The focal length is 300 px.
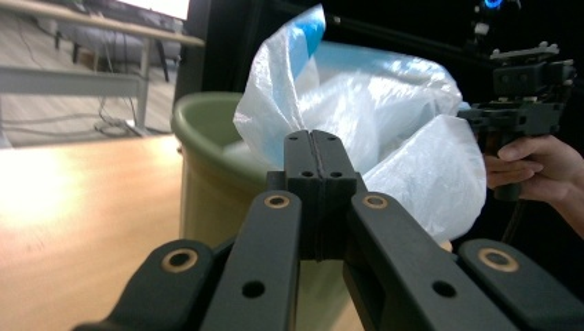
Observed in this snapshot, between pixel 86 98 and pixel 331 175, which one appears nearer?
pixel 331 175

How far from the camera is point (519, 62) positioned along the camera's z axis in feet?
1.033

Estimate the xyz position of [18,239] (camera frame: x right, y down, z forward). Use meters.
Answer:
(-0.288, 0.079, 0.314)

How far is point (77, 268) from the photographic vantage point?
11.89 inches

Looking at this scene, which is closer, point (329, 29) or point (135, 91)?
point (329, 29)

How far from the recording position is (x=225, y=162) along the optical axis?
0.166 meters

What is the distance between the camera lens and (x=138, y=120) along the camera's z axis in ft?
6.723

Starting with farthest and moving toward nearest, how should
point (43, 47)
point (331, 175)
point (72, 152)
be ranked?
point (43, 47), point (72, 152), point (331, 175)

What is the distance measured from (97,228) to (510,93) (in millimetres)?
501

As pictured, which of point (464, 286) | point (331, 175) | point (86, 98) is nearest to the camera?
point (464, 286)

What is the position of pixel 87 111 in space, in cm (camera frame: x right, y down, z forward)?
(-148.6, -39.3, 216.3)

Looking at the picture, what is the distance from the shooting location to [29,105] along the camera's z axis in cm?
198.0

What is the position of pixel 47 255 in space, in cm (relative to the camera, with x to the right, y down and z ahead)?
(-25.1, 9.4, 30.5)

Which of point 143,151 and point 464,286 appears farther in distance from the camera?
point 143,151

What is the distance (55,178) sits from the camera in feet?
1.379

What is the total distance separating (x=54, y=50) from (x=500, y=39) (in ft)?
13.858

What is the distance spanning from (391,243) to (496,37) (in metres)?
1.282

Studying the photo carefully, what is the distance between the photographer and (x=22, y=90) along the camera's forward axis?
150.6cm

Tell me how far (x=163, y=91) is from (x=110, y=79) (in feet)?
4.539

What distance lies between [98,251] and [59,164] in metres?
0.213

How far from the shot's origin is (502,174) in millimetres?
332

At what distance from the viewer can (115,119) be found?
84.32 inches

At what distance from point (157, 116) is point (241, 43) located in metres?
1.169
